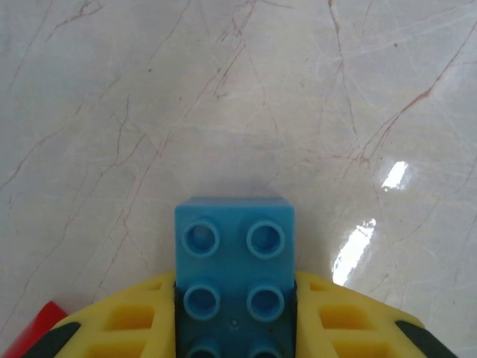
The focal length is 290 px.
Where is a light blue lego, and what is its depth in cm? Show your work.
Pixel: (235, 305)
Edge pixels: (176, 277), (293, 277)
Size in the image = 293 − 176 = 117 px
True size ≈ 3.0 cm
Distance from the camera = focal length × true size ÷ size in the image = 290 × 3.0 ÷ 117 = 7.4 cm
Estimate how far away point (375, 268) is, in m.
0.10
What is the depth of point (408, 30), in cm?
9.1
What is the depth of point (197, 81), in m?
0.09
